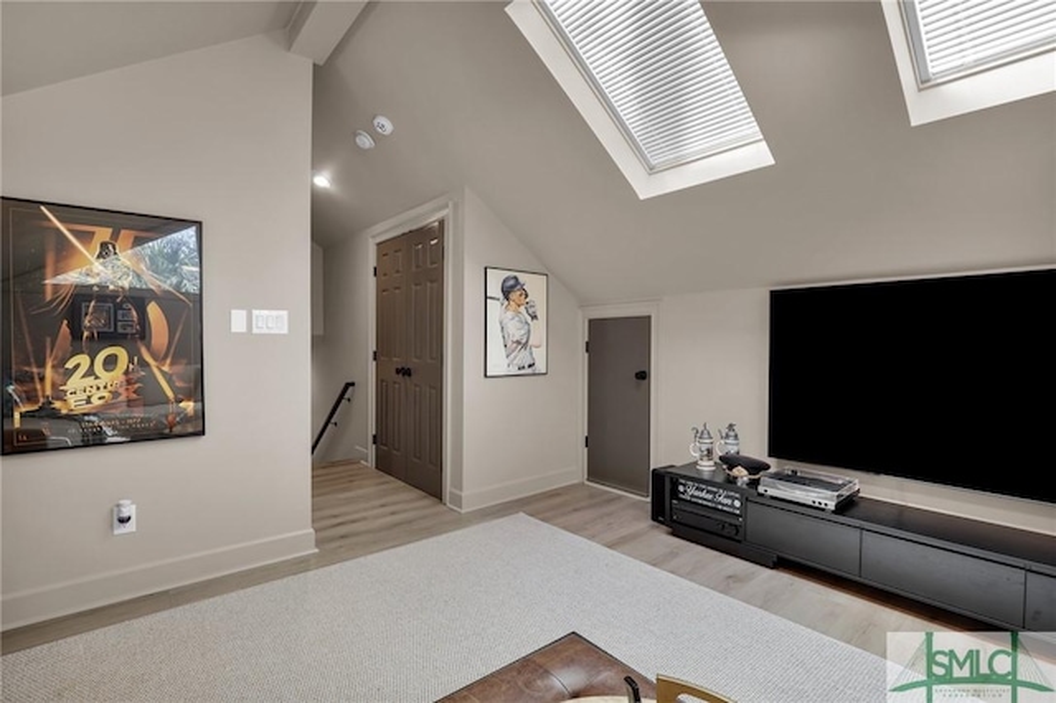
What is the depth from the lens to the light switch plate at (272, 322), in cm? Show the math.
Edge pixels: (251, 321), (288, 322)
Actual span across the line of sight ≈ 20.5 cm
Span in pixels = √((288 - 251)² + (322 - 321)²) = 37 px
Focal length ≈ 500 px
Depth = focal length · actual span / span in pixels = 500 · 20.5 / 37 = 277.0 cm
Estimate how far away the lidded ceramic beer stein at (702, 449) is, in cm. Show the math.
Edge pixels: (703, 422), (704, 470)
Actual span across the line of sight ≈ 31.5 cm
Span in pixels = √((704 - 703)² + (470 - 422)²) = 48 px
Depth = focal length · actual span / span in pixels = 500 · 31.5 / 48 = 328.1 cm
